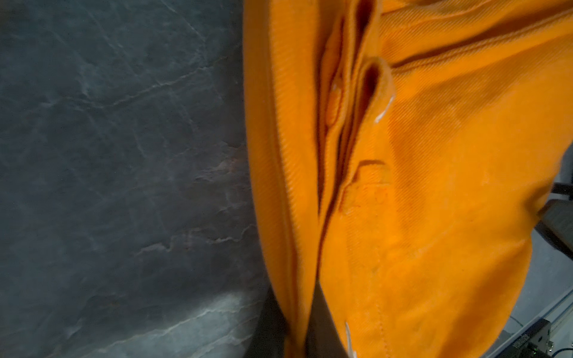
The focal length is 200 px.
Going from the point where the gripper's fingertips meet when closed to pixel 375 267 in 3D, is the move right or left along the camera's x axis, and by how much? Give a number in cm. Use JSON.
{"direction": "right", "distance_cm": 5.2}

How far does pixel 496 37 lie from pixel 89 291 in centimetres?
22.8

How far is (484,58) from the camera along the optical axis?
0.350 ft

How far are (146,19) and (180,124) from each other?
1.73 inches

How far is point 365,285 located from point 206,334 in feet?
0.305

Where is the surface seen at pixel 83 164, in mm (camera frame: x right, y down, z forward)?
(-86, -5, 84)

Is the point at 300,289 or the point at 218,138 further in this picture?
the point at 218,138

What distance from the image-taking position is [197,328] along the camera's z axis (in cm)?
10.8

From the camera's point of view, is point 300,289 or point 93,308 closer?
point 300,289

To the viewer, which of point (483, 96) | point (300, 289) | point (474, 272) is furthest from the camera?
point (474, 272)

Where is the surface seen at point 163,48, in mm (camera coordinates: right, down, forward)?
(-57, -55, 93)

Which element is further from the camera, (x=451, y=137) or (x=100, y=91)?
(x=451, y=137)

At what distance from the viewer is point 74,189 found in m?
0.084

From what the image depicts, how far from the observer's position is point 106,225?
0.291ft

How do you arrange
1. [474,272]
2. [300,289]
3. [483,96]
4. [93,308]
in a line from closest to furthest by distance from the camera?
[300,289] → [93,308] → [483,96] → [474,272]

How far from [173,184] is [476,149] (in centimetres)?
17.2

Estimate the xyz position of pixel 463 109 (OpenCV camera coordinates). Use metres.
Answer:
(0.096, -0.034, 0.108)

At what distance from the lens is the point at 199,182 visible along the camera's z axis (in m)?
0.103

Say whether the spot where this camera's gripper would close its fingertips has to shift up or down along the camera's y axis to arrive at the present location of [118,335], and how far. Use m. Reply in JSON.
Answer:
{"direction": "down", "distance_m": 0.019}

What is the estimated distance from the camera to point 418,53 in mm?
98

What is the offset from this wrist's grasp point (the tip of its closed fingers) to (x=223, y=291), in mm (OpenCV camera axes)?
(-36, 10, 17)

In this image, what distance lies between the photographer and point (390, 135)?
0.341ft

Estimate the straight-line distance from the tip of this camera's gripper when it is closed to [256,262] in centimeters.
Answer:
3.0

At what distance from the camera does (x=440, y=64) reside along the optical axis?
0.326ft

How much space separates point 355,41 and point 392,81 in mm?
25

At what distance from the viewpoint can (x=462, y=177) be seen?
122 millimetres

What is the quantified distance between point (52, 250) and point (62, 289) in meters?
0.016
